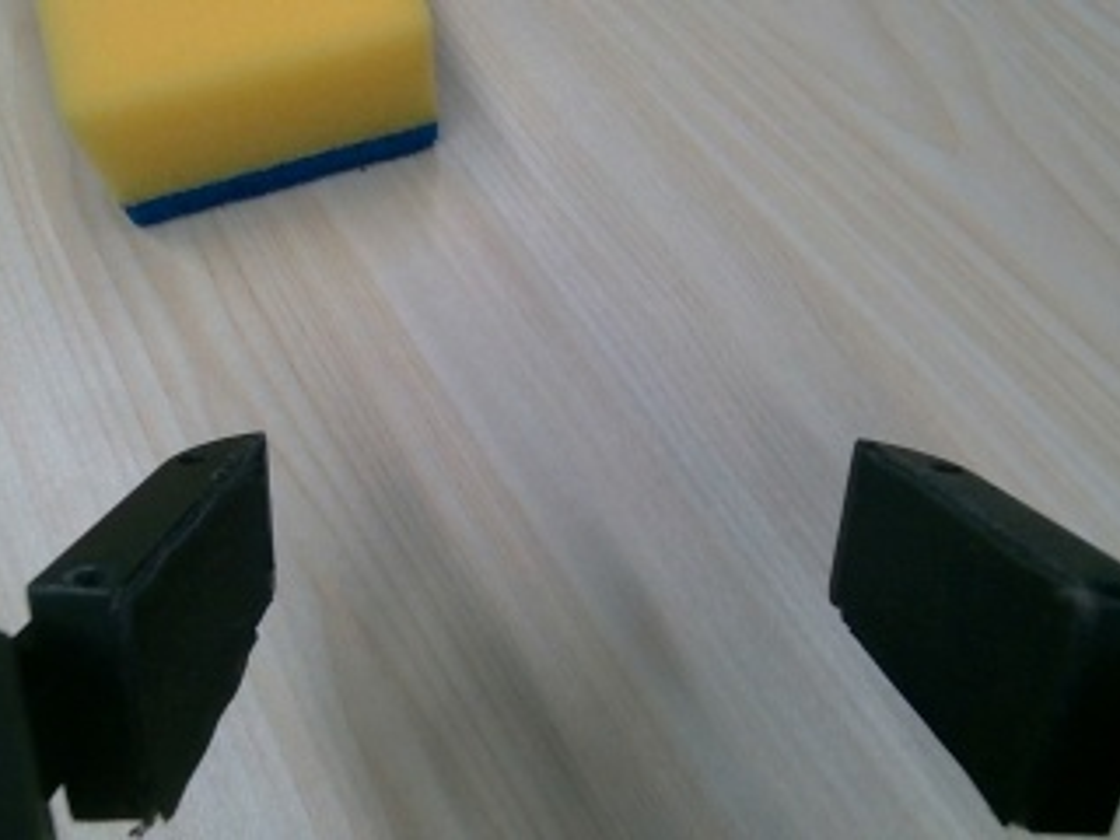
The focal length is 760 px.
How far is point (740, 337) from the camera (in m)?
0.156
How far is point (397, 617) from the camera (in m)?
0.137
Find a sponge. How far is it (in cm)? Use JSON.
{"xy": [239, 89], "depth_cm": 13.8}
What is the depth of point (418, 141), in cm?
16.7
